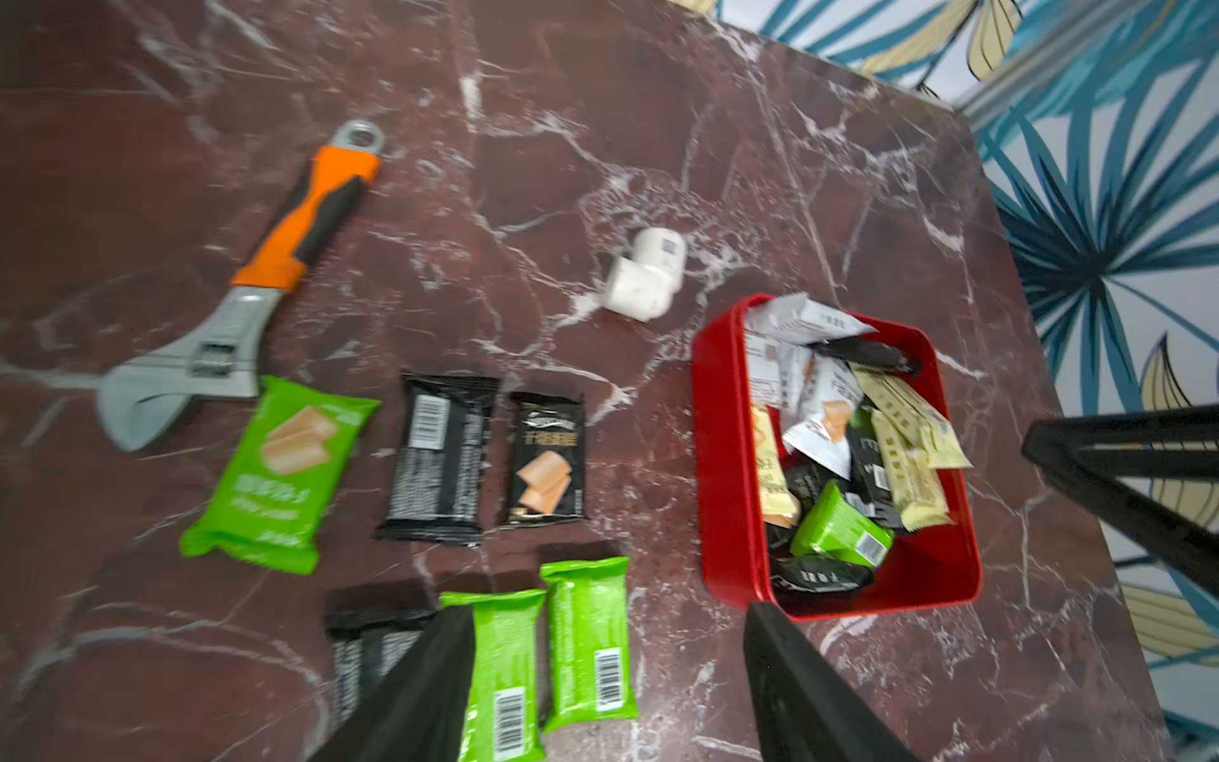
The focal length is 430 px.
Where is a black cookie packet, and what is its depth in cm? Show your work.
Location: (548, 461)
Endpoints: (513, 459), (584, 459)
Apparent span = 584 - 513 = 71 px
True span ≈ 4.1 cm
Depth = focal length · true span / apparent span = 430 · 4.1 / 71 = 24.8 cm
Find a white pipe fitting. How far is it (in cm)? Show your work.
Location: (645, 279)
Endpoints: (631, 317), (663, 229)
Apparent span = √((663 - 631)² + (317 - 229)²) = 94 px
True span ≈ 6.2 cm
Depth = focal length · true span / apparent span = 430 · 6.2 / 94 = 28.4 cm
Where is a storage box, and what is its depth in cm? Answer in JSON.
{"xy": [929, 575], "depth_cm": 31.8}
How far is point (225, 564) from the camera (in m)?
0.199
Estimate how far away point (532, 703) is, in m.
0.216
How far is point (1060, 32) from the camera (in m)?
0.516
